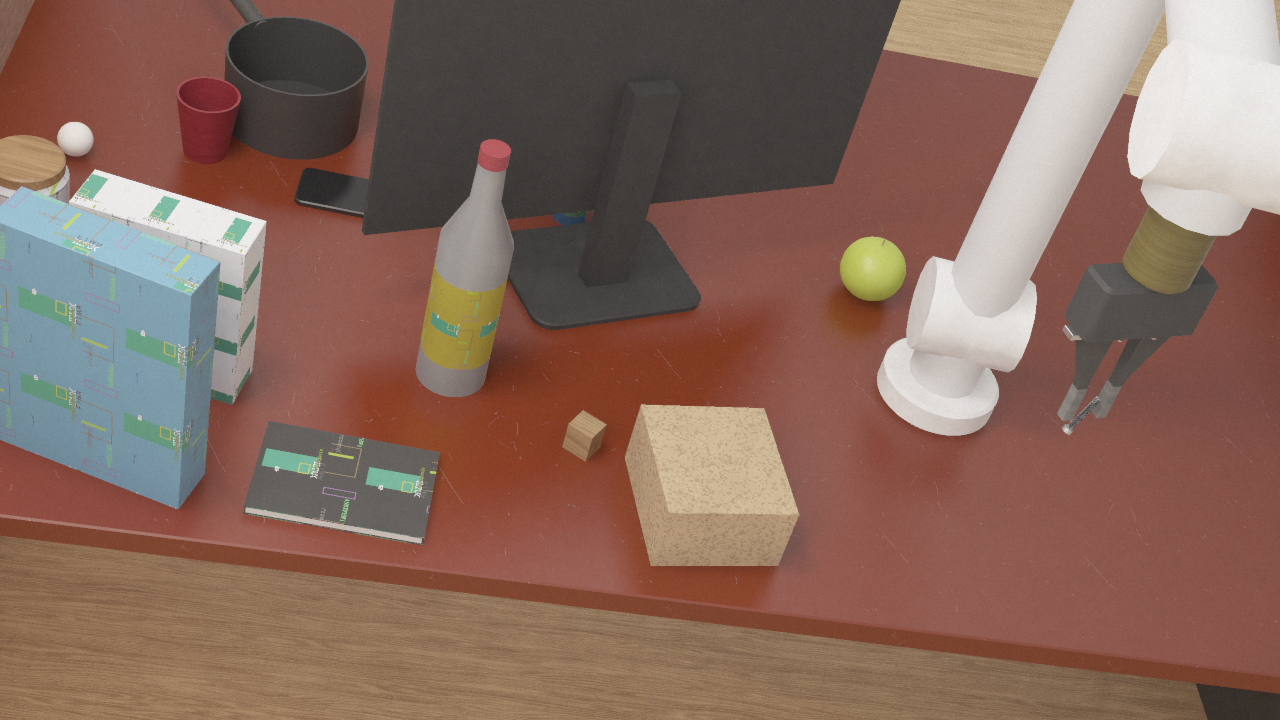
Question: is the ball near (x=75, y=139) more distant from the lens than the spot at pixel (x=1271, y=338)
Answer: No

Question: Which object lies further away from the lens, the spot at pixel (x=598, y=297) or the box near (x=709, y=486)?
Answer: The spot at pixel (x=598, y=297)

Question: i need the depth for the spot at pixel (x=473, y=162)
Measure in m. Round it.
Answer: 1.8 m

Question: Which is nearer to the camera, would you say: the book near (x=343, y=483) or the spot at pixel (x=159, y=698)?
Answer: The book near (x=343, y=483)

Question: Are the camera and the bottle near (x=468, y=283) separated by more than 1 m?
Answer: Yes

Question: Between the box near (x=709, y=486) and the book near (x=343, y=483), what's the distance in m? Round it.
Answer: 0.4 m

